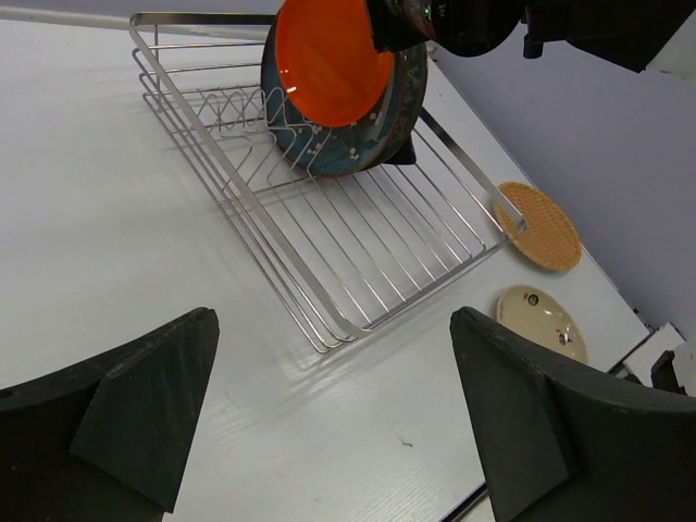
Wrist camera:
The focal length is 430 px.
Checking the wider plate @ x=364, y=143 against pixel x=345, y=200, the one with less depth is the wider plate @ x=364, y=143.
The distance between the lens and the smallest plate @ x=332, y=60 is 46 cm.
Given pixel x=489, y=56 and pixel x=40, y=392, the farther one from the lens is pixel x=489, y=56.
Taking depth into account, the smallest plate @ x=332, y=60 and pixel x=312, y=27 are 4 cm apart.
The wider plate @ x=364, y=143 lies at a distance from pixel x=12, y=139 of about 35 cm.
From where the picture was taken, pixel x=667, y=364 is about 47 cm away.
The range from the camera to pixel x=12, y=139 is 41 cm.
